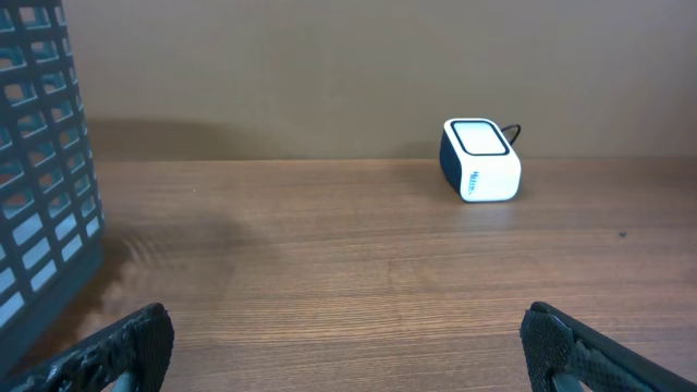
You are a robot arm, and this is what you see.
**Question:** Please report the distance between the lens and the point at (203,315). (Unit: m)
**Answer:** Somewhere near 0.317 metres.

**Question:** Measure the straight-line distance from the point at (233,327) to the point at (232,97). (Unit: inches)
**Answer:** roughly 15.3 inches

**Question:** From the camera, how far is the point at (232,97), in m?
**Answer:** Around 0.569 metres.

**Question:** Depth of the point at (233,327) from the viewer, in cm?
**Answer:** Roughly 30.7 centimetres from the viewpoint.

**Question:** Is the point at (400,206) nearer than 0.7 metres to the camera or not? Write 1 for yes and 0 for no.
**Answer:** 1

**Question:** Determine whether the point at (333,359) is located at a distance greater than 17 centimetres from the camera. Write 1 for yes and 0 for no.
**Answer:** 1

